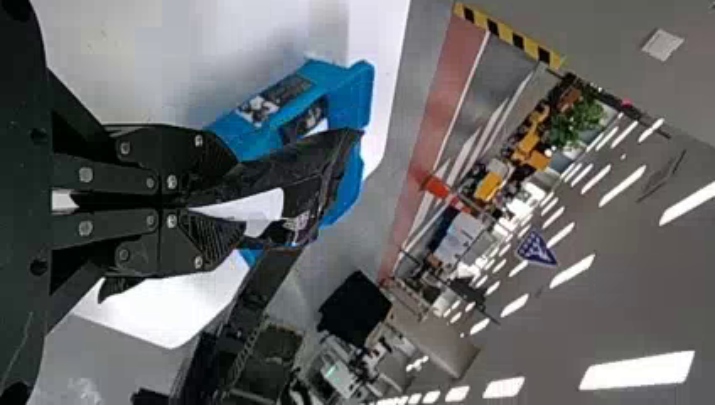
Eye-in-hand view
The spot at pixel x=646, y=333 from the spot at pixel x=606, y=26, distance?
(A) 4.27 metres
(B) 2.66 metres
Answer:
B
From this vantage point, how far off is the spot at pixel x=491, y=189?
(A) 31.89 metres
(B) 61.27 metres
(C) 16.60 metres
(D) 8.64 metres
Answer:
D
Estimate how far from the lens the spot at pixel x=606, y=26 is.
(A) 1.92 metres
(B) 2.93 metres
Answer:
A
